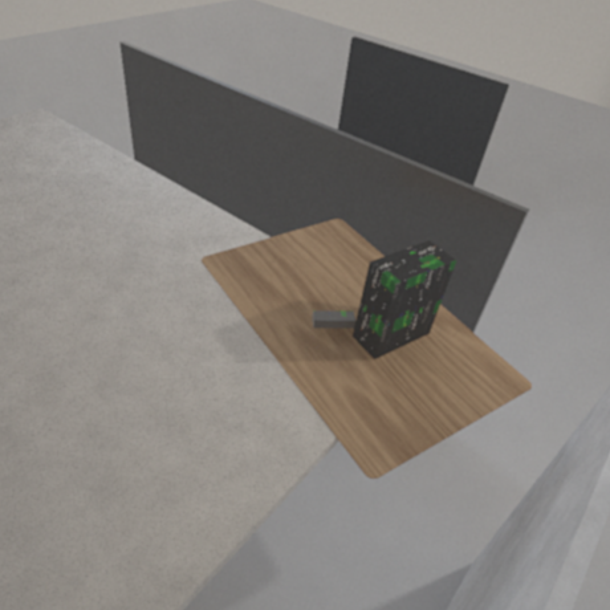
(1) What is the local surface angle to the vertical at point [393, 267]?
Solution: 90°.
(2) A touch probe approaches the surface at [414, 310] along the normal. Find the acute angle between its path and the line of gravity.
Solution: 90°.
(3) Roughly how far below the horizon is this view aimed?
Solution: 42°.
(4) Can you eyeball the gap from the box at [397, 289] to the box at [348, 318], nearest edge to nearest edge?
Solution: 2 centimeters.
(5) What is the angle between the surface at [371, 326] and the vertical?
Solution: 0°.
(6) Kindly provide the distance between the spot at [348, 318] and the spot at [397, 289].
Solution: 20 centimeters.
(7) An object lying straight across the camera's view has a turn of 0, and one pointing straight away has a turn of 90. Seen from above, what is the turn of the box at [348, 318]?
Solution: 5°.
